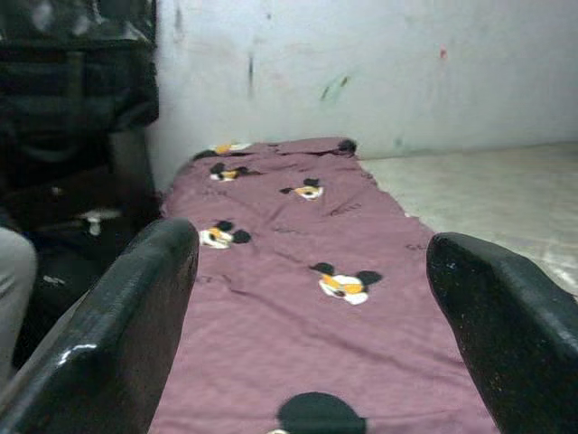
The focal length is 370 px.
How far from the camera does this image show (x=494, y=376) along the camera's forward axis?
0.073 metres

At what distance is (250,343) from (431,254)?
1.730ft

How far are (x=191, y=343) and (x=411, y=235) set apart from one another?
54.1cm

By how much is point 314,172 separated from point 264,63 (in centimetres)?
43.2

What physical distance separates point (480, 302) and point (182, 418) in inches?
19.52

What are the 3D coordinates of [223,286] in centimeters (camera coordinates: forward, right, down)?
(72.1, -12.9, 13.5)

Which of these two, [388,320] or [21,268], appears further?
[21,268]

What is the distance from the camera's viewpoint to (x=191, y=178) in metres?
1.211

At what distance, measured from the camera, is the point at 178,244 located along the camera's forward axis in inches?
3.43

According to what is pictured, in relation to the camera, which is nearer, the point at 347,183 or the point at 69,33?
the point at 69,33

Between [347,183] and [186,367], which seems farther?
[347,183]

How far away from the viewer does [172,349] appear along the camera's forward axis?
0.084 metres

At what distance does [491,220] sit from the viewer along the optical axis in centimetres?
97.6

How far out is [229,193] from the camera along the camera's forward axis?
43.26 inches

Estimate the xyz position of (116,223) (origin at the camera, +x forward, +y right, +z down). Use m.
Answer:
(1.071, -0.503, 0.020)

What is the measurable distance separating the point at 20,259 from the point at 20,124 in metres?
0.341

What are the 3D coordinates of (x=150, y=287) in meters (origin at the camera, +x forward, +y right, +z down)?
(0.069, -0.026, 0.013)

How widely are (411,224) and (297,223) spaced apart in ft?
0.918

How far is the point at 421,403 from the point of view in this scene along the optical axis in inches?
18.64

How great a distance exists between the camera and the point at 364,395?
489mm

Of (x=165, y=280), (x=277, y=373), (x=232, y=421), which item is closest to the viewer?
(x=165, y=280)

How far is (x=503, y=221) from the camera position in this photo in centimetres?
97.4

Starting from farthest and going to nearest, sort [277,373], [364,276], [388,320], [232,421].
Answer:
[364,276] → [388,320] → [277,373] → [232,421]
